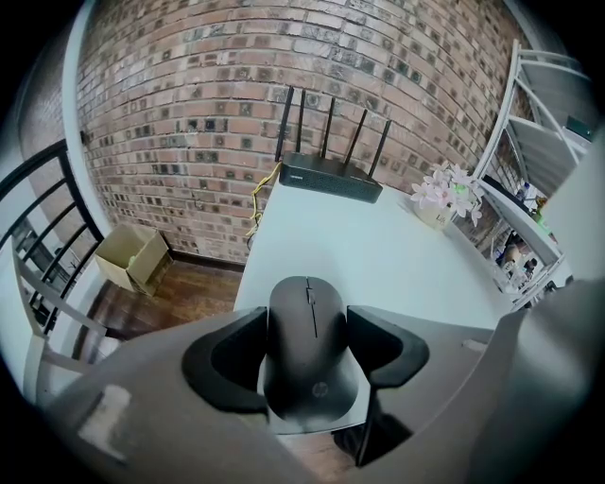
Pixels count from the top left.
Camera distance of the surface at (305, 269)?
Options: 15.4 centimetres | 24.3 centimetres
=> 15.4 centimetres
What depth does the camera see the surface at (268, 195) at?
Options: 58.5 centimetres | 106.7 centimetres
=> 58.5 centimetres
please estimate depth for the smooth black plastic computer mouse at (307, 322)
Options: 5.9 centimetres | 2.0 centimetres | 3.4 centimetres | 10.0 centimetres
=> 10.0 centimetres
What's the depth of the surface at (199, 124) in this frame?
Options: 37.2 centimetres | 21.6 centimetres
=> 37.2 centimetres
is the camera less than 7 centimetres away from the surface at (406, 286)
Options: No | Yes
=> No
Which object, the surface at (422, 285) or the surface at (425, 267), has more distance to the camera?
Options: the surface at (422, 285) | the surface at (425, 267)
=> the surface at (425, 267)
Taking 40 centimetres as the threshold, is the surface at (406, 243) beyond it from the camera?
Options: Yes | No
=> No
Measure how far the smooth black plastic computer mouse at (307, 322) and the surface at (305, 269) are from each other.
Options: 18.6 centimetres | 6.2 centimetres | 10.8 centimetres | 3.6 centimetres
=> 6.2 centimetres
